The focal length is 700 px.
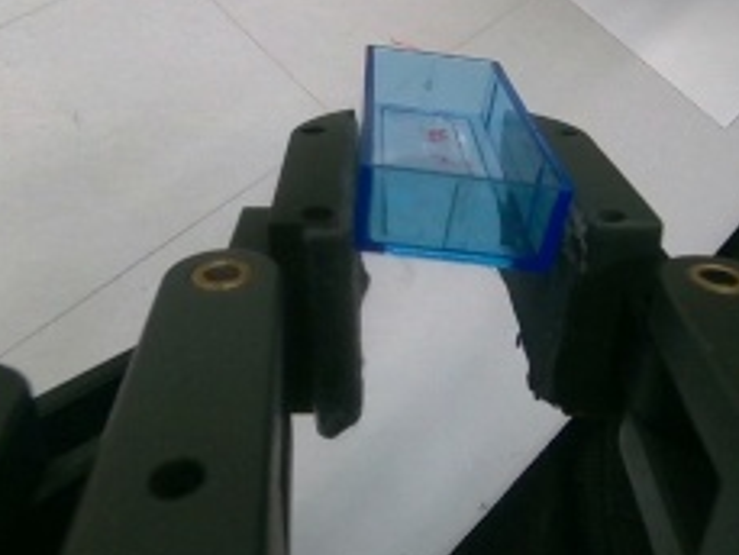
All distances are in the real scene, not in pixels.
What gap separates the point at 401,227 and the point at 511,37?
17.5cm

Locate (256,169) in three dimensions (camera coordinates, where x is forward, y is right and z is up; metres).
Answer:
(0.204, -0.033, 0.032)

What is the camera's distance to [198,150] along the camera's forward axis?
0.20m

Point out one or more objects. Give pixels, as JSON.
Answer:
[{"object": "clear blue cap", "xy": [459, 166]}]

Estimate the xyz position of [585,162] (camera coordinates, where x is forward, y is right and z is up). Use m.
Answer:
(0.103, 0.032, 0.017)

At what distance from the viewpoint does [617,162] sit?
227 millimetres

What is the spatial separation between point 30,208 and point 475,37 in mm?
153

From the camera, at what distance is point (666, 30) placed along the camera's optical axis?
25.6 cm

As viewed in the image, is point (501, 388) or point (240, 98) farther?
point (240, 98)

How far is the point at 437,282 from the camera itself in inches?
7.81

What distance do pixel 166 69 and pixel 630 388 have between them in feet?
0.58

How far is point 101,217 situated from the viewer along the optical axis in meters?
0.19

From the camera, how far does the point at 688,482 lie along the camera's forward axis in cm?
7.7

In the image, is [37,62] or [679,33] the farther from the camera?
[679,33]

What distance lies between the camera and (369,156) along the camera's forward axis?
0.10m

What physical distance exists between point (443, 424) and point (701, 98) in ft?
0.51

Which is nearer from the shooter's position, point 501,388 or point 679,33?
point 501,388

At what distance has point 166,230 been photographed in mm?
192
